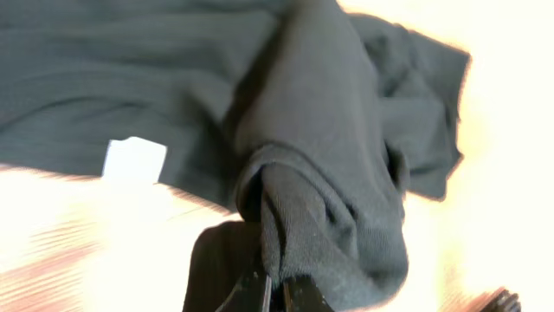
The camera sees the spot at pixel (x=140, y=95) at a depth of 226 mm.
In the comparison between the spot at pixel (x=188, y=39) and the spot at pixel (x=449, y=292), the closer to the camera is the spot at pixel (x=188, y=39).
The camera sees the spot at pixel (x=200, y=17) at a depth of 247 mm.
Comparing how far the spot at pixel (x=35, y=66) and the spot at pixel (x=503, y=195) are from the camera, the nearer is the spot at pixel (x=35, y=66).
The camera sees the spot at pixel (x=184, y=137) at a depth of 242 mm.
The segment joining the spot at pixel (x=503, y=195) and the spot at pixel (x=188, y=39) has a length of 536 mm.
